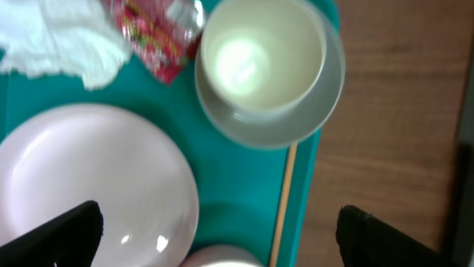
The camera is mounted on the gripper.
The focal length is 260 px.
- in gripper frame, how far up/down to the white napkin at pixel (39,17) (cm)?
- 5.7 centimetres up
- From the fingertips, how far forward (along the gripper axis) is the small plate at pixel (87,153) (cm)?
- ~13.0 centimetres
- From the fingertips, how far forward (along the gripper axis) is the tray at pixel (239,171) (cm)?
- ~14.1 centimetres
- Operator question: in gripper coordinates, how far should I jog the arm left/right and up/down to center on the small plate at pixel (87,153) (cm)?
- 12.2 centimetres left and 5.7 centimetres down
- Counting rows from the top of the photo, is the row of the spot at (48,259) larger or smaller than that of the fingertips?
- Larger
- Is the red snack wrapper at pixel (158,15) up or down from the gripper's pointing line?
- Up
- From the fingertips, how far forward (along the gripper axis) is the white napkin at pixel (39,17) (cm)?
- ~16.0 centimetres
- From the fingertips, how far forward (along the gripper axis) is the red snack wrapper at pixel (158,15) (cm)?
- ~15.4 centimetres
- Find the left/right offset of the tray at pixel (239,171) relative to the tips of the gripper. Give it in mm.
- 18 millimetres right
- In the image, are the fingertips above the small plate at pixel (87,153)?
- No
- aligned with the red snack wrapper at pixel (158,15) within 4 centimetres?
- No
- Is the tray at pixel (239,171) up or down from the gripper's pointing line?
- Down
